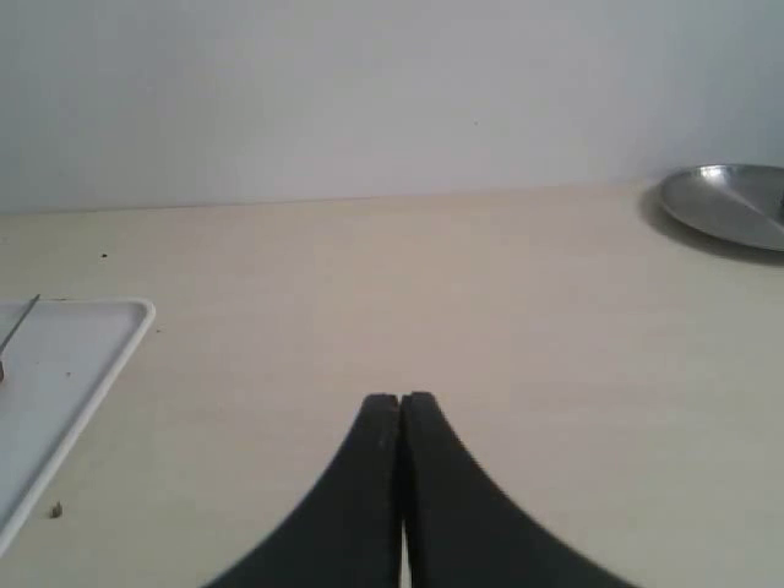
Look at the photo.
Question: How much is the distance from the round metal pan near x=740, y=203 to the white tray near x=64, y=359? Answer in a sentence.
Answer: My estimate is 63.0cm.

